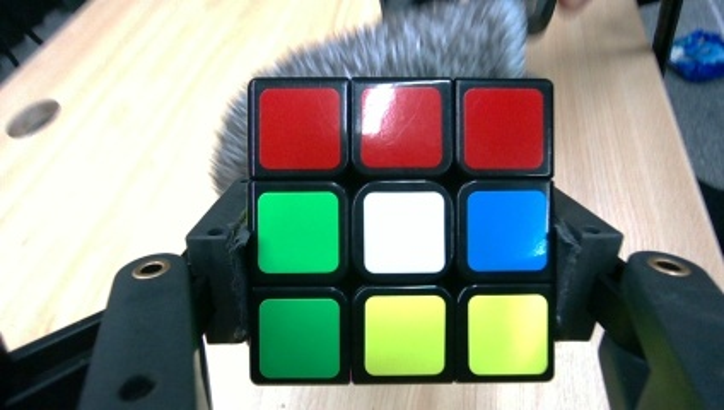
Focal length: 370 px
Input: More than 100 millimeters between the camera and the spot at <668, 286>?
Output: No.
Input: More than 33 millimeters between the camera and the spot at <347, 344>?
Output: Yes.
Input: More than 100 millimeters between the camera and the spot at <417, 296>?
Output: No.
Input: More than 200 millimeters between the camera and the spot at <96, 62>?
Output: Yes.
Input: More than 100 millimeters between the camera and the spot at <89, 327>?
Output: No.
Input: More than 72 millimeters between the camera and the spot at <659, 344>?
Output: No.
